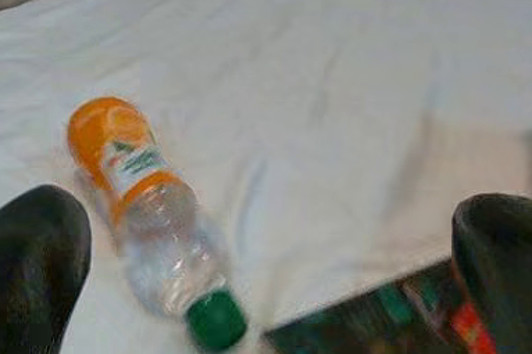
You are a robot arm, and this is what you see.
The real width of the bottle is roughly 6 centimetres.
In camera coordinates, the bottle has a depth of 34 centimetres.
